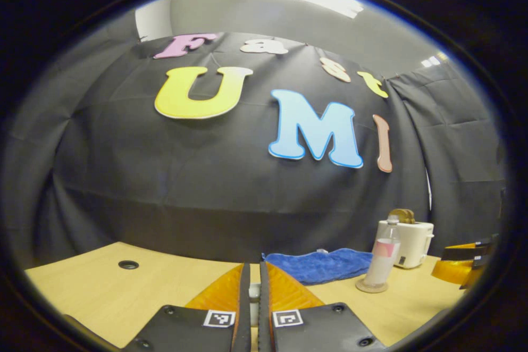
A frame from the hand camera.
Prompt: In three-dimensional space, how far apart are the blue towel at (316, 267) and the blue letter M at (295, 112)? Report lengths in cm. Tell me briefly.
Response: roughly 59.7 cm

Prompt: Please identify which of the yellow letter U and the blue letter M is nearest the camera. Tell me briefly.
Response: The yellow letter U, I think.

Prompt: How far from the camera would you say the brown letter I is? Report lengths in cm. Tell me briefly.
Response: Its depth is about 61.0 cm.

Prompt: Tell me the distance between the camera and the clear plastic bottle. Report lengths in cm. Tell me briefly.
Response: Its depth is about 26.4 cm.

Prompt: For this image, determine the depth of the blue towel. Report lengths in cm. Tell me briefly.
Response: 41.7 cm from the camera.

